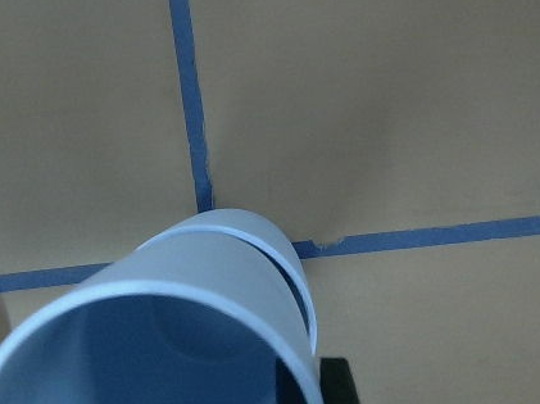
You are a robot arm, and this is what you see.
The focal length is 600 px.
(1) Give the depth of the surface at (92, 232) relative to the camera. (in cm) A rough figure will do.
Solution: 32cm.
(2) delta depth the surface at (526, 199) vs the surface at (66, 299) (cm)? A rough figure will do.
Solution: 16cm.
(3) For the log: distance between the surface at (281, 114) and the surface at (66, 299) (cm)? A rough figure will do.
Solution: 18cm.
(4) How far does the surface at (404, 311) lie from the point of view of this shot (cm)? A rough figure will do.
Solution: 32cm.
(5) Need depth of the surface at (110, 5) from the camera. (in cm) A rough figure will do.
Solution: 30cm.
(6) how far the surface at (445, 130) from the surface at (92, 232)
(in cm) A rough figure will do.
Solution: 19cm.
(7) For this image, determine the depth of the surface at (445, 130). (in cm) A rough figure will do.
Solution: 30cm.
